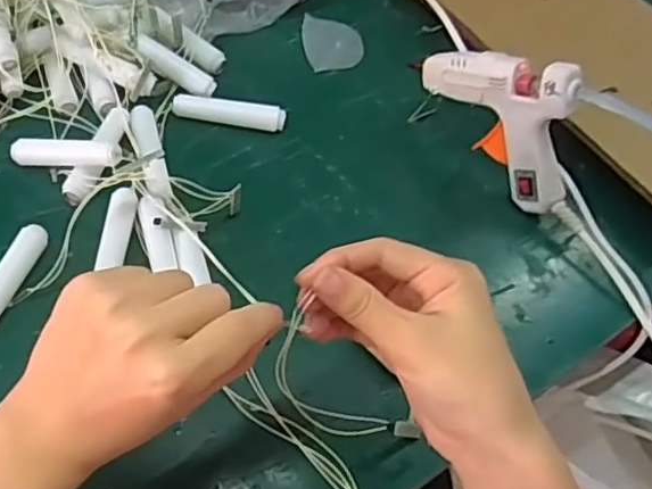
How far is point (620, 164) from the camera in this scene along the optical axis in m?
0.59

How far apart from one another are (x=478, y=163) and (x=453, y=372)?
31.8 centimetres

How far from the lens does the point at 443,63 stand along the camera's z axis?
1.875ft

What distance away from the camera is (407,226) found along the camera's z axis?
536 mm

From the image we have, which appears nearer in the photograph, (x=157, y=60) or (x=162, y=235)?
(x=162, y=235)

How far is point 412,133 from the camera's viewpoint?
61.2 centimetres

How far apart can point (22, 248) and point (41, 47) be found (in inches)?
7.94

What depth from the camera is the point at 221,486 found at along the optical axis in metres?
0.38

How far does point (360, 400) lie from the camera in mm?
437

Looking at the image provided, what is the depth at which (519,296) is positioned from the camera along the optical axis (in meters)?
0.53

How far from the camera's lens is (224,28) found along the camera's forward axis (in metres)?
0.64

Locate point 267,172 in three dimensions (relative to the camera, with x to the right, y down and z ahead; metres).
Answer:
(-0.047, -0.056, 0.538)

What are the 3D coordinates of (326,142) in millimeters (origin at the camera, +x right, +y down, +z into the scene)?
(-3, -83, 576)

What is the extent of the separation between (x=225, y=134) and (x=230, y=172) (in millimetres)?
39

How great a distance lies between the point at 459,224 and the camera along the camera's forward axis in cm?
56.0

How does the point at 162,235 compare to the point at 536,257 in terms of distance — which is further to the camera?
the point at 536,257

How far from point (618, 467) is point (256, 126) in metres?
0.49

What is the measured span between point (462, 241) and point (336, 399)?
0.566 ft

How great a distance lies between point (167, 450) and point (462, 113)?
1.269 ft

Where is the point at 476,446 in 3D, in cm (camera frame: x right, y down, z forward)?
(6.1, 8.7, 31.0)
